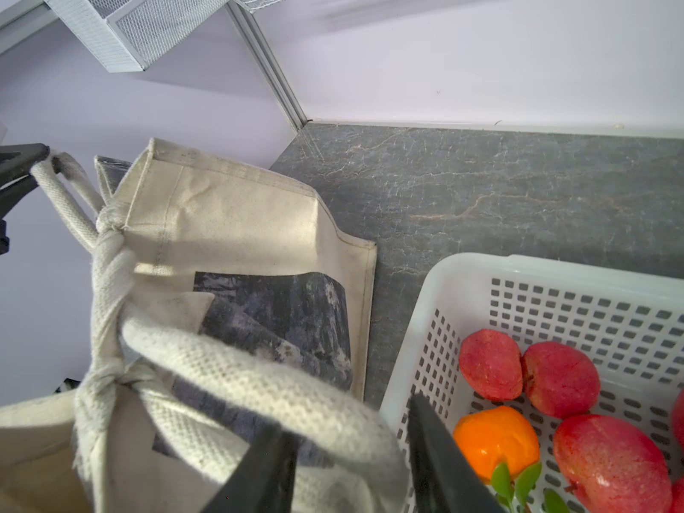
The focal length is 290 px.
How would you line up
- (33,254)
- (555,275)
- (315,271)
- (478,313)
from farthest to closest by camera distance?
(33,254)
(315,271)
(478,313)
(555,275)

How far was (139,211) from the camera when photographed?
22.8 centimetres

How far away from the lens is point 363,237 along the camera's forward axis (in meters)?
0.455

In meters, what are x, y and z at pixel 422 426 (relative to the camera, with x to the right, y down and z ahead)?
(0.022, 0.043, 0.078)

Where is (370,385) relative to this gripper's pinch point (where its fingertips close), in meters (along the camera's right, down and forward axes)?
(0.030, 0.090, 0.237)

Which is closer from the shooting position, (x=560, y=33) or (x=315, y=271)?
(x=315, y=271)

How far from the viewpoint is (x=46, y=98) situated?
453 mm

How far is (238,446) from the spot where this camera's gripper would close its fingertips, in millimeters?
46

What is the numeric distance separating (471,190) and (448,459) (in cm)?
41.2

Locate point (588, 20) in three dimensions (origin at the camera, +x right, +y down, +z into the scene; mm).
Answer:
(301, -269, 330)

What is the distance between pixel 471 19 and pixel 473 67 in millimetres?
63

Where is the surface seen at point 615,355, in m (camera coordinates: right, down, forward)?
(0.223, 0.076, 0.228)

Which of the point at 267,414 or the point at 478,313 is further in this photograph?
the point at 478,313

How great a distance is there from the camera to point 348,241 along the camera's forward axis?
422 millimetres

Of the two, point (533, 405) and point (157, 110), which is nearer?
point (533, 405)

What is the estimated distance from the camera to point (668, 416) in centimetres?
21.9

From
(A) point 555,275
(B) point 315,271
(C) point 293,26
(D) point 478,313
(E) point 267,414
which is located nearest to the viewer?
(E) point 267,414

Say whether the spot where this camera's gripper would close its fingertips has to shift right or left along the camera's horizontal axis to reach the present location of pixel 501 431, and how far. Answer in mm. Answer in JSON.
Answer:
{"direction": "right", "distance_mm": 115}

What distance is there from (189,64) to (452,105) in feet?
1.717

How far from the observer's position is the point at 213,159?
10.68 inches

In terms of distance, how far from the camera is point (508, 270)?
23.3 centimetres

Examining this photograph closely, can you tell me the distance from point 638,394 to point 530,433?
0.108m

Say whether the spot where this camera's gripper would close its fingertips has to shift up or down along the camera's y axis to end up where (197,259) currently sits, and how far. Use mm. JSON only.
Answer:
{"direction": "up", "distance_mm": 46}

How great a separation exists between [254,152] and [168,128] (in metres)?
0.195

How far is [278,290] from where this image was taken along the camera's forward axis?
0.283 meters

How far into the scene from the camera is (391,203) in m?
0.469

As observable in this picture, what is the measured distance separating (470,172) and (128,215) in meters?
0.428
